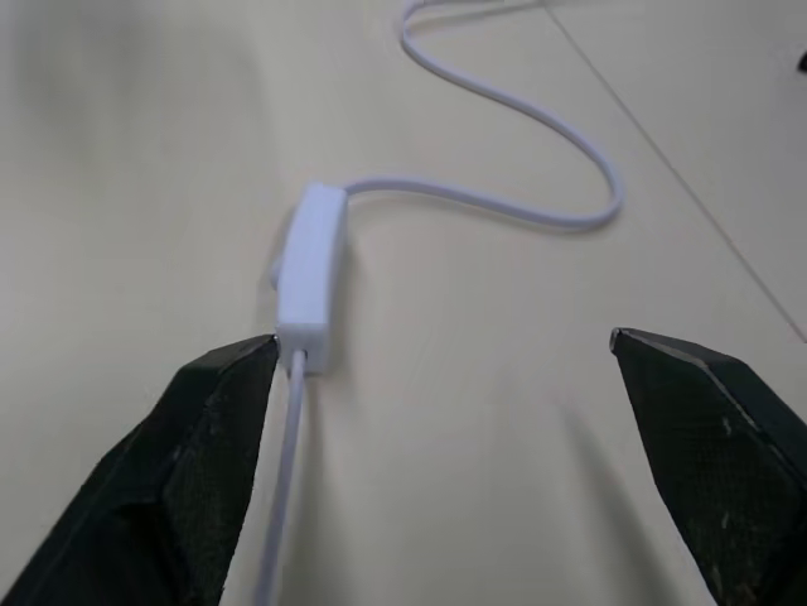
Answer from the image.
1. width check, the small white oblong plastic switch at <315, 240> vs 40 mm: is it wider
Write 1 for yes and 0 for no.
0
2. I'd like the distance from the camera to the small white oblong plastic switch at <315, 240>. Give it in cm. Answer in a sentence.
The small white oblong plastic switch at <315, 240> appears at a camera distance of 15.6 cm.
